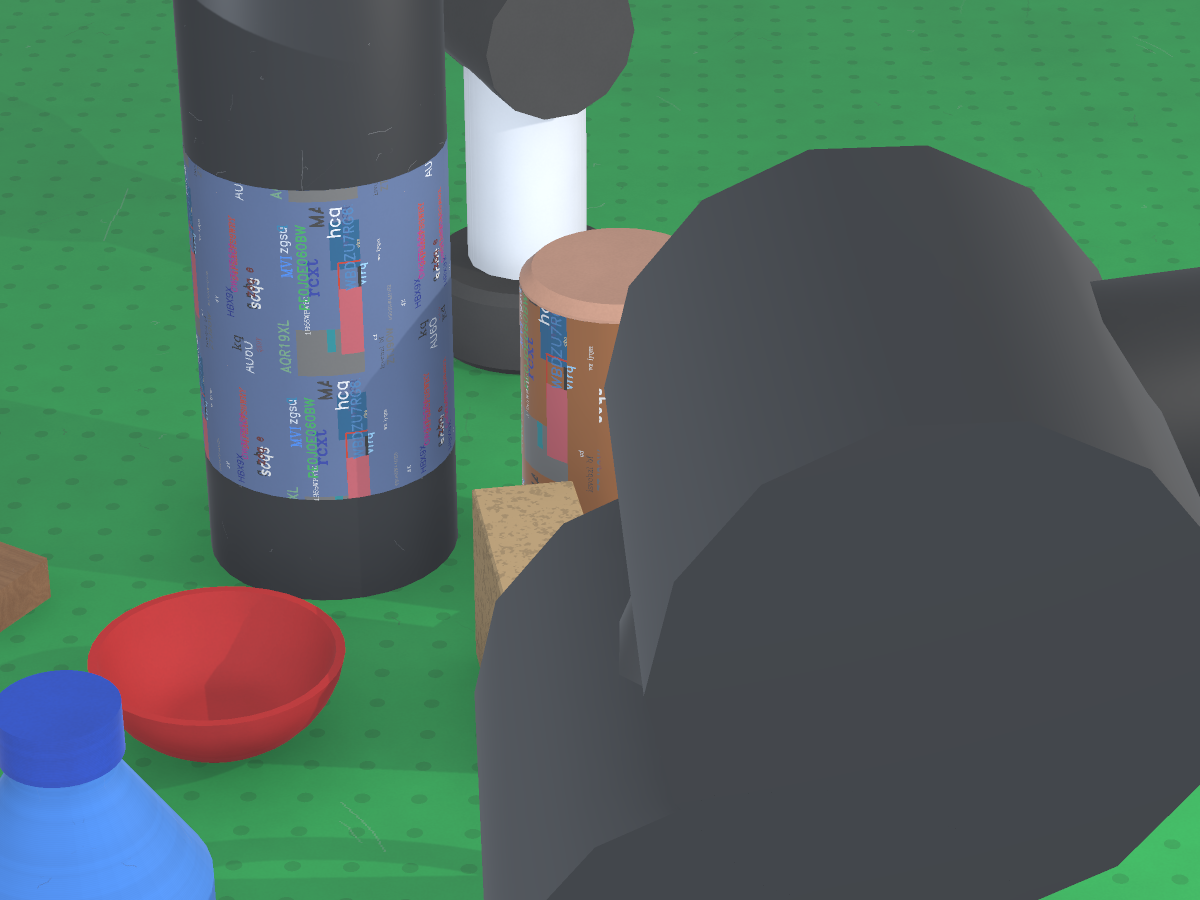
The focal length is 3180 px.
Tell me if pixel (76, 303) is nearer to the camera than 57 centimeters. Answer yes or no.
no
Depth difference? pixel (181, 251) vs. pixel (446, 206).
That's about 27.5 centimeters.
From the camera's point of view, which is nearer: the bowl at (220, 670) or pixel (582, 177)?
It looks like the bowl at (220, 670) is nearer.
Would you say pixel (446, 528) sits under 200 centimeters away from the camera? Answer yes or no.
yes
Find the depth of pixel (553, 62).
Its depth is about 118.6 centimeters.
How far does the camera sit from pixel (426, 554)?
That's 111.0 centimeters.
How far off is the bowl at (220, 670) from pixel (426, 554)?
It's about 9.6 centimeters.
